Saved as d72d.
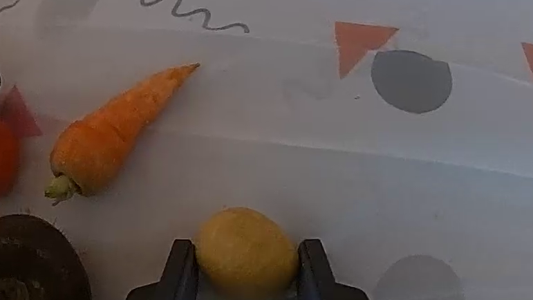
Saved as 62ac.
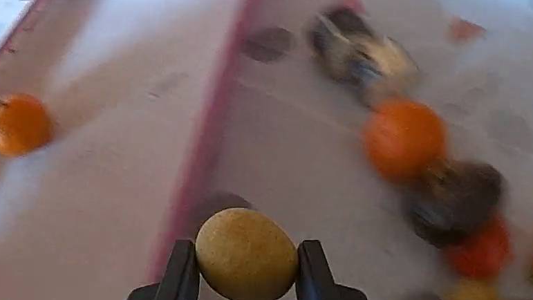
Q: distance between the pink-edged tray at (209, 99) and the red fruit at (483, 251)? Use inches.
5.9

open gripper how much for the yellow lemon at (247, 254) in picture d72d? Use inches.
1.2

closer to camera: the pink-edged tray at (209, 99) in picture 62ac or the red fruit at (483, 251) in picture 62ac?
red fruit

